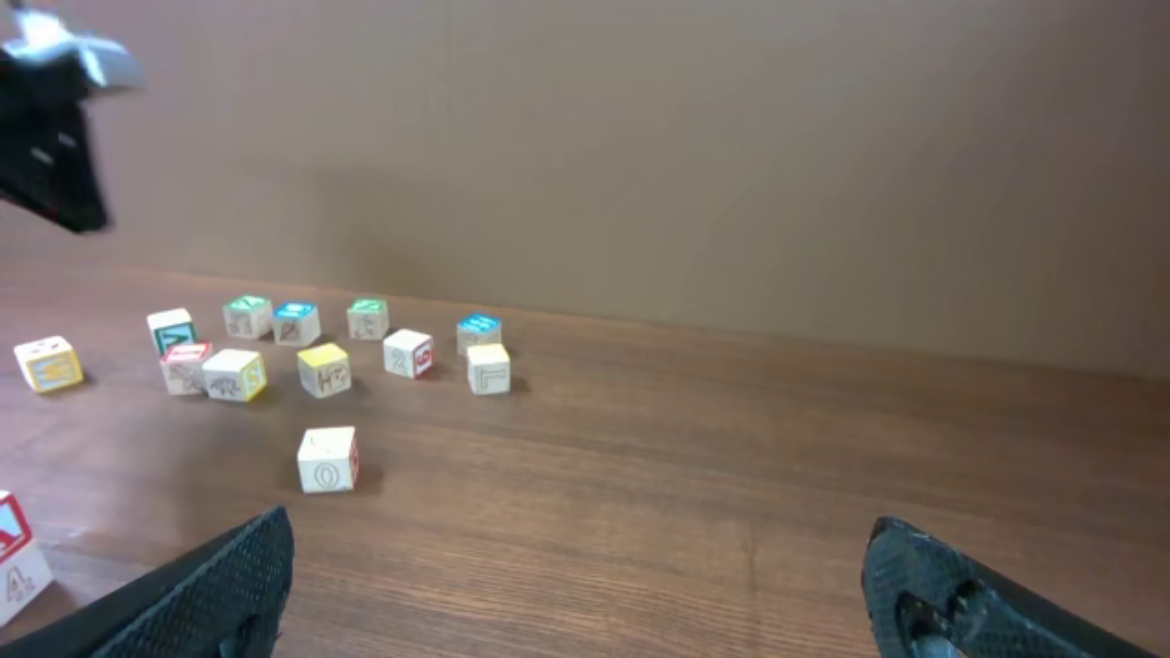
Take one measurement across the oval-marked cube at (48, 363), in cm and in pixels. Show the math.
Actual size ~ 4.0 cm
Opposite edges: (41, 340), (57, 388)
Size in pixels = sqrt((57 - 41)**2 + (388 - 340)**2) = 51 px
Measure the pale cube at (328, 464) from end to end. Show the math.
Actual size ~ 3.8 cm
Opposite edges: (326, 428), (330, 490)
Size in pixels = sqrt((330 - 326)**2 + (490 - 428)**2) = 62 px
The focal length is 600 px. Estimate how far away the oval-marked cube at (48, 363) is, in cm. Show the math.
Distance = focal length * actual size / size in pixels = 600 * 4.0 / 51 = 47.1 cm
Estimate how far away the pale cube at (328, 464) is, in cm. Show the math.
Distance = focal length * actual size / size in pixels = 600 * 3.8 / 62 = 36.8 cm
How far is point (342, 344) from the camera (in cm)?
55.0
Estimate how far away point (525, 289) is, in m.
0.65
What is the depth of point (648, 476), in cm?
40.2
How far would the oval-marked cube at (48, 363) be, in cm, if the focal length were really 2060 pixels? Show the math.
Distance = focal length * actual size / size in pixels = 2060 * 4.0 / 51 = 161.6 cm
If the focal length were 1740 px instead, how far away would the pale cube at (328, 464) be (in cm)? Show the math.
Distance = focal length * actual size / size in pixels = 1740 * 3.8 / 62 = 106.6 cm
